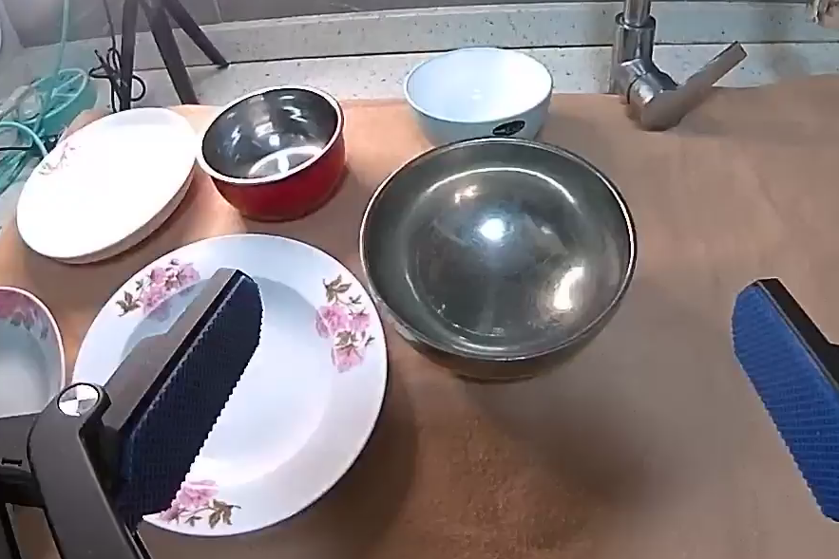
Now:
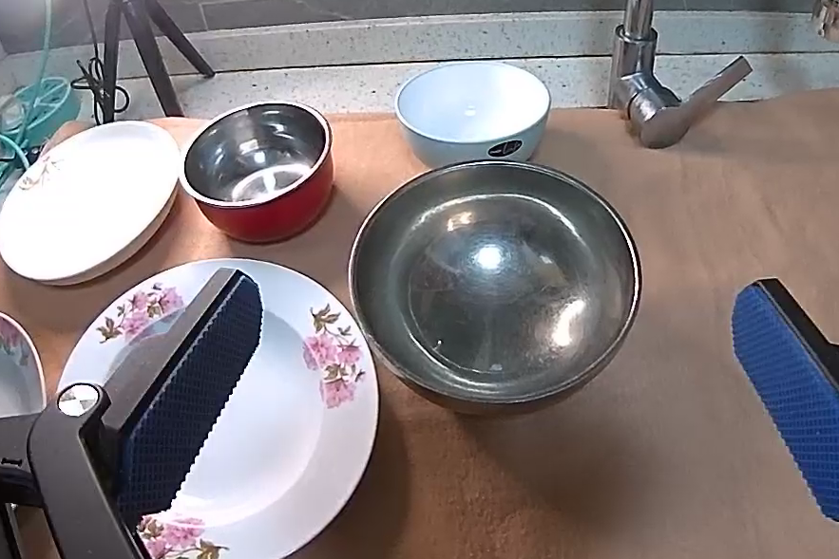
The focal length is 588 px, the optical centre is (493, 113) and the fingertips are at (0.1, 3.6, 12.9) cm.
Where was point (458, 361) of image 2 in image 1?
[463, 324]
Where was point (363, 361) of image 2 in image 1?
[373, 327]
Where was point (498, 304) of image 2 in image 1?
[502, 276]
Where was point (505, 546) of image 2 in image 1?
[507, 505]
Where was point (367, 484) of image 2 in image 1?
[373, 446]
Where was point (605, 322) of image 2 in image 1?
[604, 289]
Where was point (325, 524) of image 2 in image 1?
[331, 485]
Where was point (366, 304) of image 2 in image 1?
[376, 273]
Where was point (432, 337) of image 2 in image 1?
[439, 302]
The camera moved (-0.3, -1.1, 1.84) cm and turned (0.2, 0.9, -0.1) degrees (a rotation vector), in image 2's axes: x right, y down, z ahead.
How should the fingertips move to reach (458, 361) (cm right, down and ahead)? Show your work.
Same point in image 1: (463, 324)
Lens distortion: too large to triangulate
Depth by eye: about 27.0 cm
Right of the camera: about -1.7 cm
Down from the camera: about 12.2 cm
Offset = (right, down, depth) - fingertips = (-1.7, 12.2, 27.0) - (0.1, 3.6, 12.9) = (-1.8, 8.6, 14.1) cm
Between the fingers? no
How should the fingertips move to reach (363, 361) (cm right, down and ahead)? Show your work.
Same point in image 1: (373, 327)
Lens distortion: too large to triangulate
Depth by eye: about 28.4 cm
Right of the camera: about -6.8 cm
Down from the camera: about 13.1 cm
Offset = (right, down, depth) - fingertips = (-6.8, 13.1, 28.4) - (0.1, 3.6, 12.9) = (-6.9, 9.5, 15.5) cm
Between the fingers? no
